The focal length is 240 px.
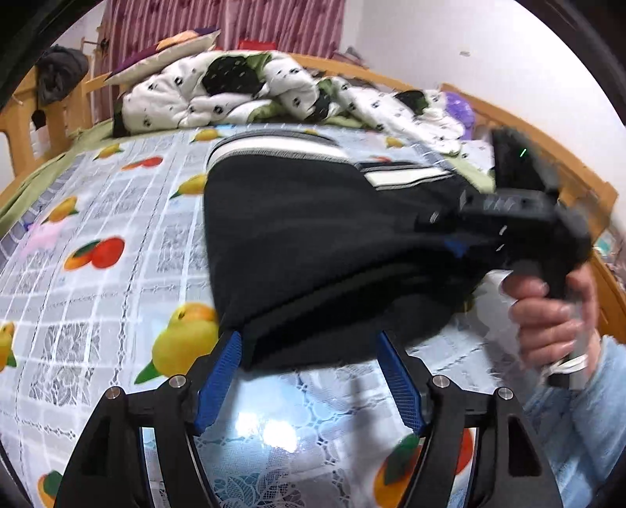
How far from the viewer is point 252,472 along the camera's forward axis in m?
0.095

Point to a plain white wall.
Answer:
(449,39)

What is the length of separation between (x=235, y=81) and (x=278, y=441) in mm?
701

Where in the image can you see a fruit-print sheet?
(98, 234)

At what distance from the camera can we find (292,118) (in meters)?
0.598

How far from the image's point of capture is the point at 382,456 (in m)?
0.110

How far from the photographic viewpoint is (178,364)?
13.3 cm

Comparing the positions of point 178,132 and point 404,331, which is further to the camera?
point 178,132

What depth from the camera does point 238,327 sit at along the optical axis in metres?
0.126

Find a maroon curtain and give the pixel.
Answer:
(234,23)

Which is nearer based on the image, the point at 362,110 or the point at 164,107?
the point at 164,107

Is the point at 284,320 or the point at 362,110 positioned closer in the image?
the point at 284,320

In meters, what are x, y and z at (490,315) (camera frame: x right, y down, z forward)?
(0.193, 0.046, 0.200)

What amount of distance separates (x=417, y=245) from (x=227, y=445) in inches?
6.75

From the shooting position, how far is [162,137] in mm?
414

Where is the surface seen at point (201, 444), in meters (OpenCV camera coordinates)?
(-0.061, 0.097, 0.101)

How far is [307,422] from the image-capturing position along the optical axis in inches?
4.83

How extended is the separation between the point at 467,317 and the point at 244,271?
0.205 meters

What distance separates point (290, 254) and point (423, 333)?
120mm

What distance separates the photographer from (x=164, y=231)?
22.2 cm
